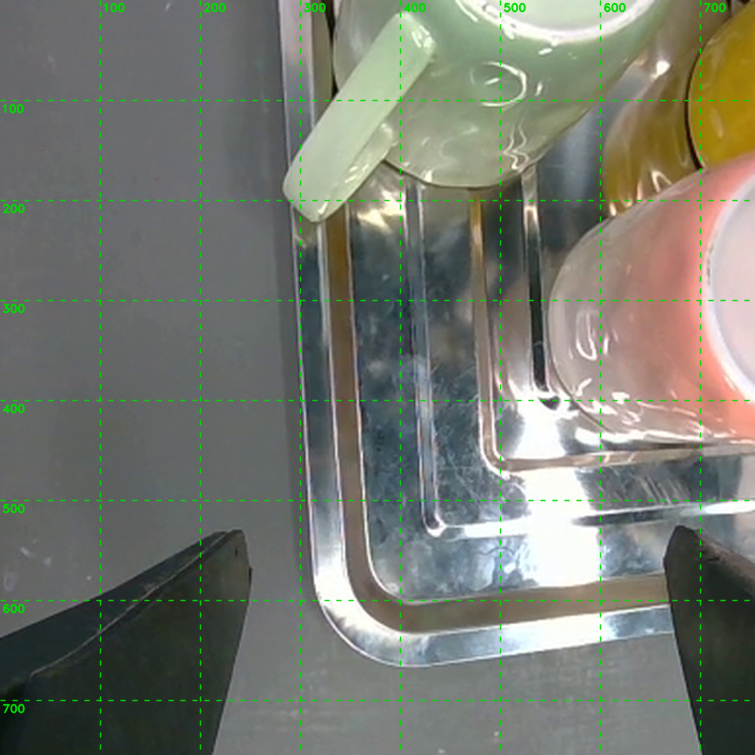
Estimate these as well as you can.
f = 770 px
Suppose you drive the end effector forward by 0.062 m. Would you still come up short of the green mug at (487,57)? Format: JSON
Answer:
{"answer": true}
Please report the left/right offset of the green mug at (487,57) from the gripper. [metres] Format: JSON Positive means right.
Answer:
{"right_m": 0.007}
